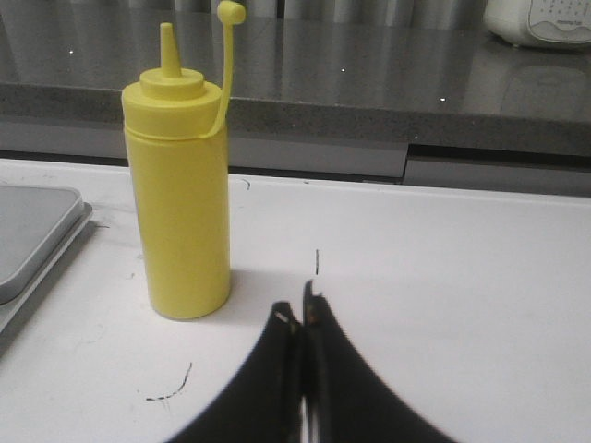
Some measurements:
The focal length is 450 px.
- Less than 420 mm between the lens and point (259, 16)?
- No
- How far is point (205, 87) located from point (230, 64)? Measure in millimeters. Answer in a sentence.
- That's roughly 46 mm.
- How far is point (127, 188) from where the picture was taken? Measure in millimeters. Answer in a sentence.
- The camera is 502 mm from point (127, 188).
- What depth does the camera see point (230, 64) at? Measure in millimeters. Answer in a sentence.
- The depth is 243 mm.
